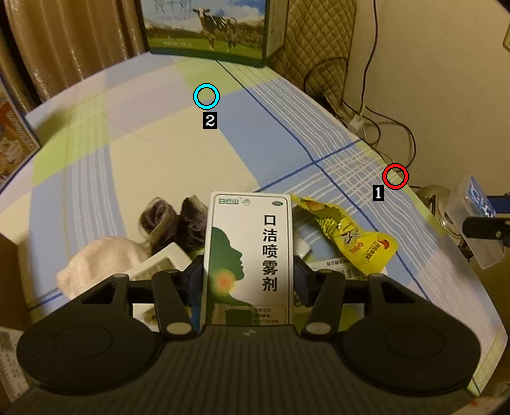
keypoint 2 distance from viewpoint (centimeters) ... 33.4
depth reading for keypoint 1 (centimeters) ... 26.2
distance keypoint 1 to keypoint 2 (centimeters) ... 29.3
